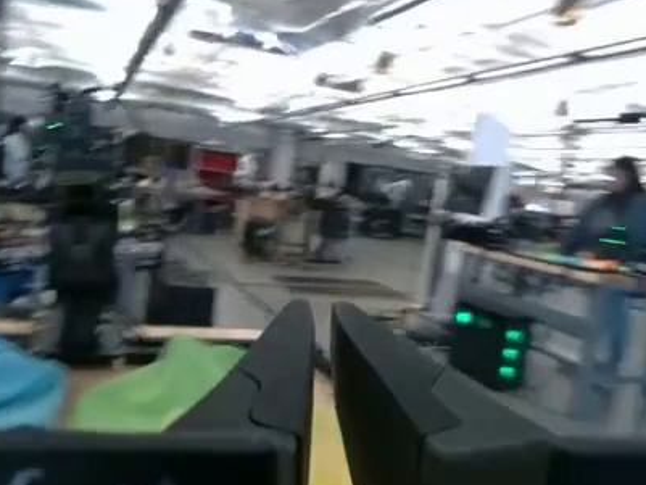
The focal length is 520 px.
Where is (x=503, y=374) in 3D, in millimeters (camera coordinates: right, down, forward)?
(1162, 862, 3538)

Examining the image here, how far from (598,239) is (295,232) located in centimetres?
285.8

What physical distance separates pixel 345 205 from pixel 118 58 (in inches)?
104.09

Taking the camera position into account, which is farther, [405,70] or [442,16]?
[405,70]

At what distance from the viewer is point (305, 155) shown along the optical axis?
5448mm

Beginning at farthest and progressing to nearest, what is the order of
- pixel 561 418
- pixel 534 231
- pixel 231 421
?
pixel 534 231
pixel 561 418
pixel 231 421

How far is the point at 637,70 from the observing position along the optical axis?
4722 mm

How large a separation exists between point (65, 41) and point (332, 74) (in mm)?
2489

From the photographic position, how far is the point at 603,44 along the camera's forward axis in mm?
4532

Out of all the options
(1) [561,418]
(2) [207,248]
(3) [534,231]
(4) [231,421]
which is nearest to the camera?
(4) [231,421]

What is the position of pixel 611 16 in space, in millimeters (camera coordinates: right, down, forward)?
(2149, -1696, 4166)

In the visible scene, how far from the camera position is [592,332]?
11.004ft

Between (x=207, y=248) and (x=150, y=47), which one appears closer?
(x=150, y=47)

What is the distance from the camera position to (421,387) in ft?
0.23

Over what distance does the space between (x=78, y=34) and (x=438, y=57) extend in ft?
10.69

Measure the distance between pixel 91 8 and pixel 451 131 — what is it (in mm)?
3614

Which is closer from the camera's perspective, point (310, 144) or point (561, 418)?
point (561, 418)

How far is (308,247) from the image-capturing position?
5.55 meters

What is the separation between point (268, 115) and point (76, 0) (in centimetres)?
201.7

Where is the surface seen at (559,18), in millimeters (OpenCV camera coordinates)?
(1818, -1737, 4255)

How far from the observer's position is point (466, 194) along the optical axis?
170.27 inches

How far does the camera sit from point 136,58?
4.53m

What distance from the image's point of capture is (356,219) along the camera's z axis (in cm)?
562.2
